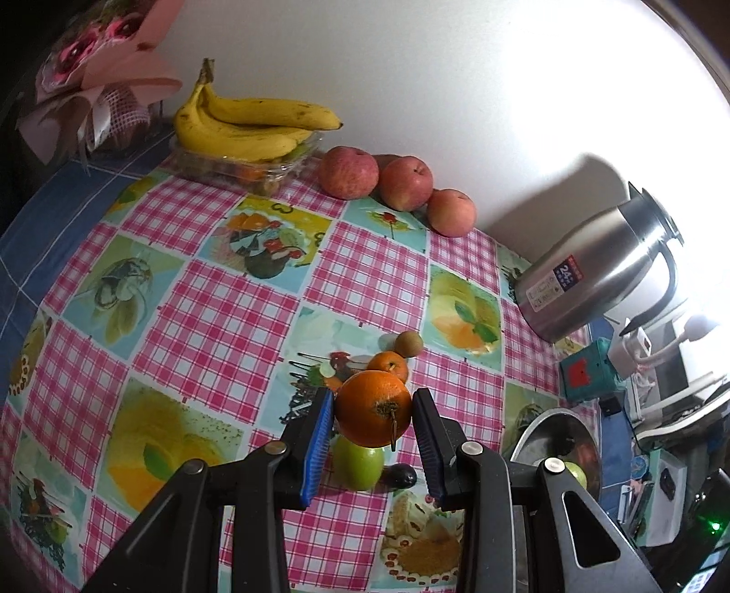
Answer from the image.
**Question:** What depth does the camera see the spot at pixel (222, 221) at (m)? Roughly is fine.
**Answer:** 0.26 meters

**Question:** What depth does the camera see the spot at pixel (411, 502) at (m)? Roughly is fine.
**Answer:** 0.21 meters

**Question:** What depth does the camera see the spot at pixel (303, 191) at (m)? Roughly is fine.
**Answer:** 0.33 meters

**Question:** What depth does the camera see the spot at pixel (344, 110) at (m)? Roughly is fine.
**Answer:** 0.31 meters

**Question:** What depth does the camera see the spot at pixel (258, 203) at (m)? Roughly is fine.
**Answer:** 0.30 meters

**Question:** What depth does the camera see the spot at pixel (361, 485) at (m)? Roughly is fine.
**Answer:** 0.18 meters

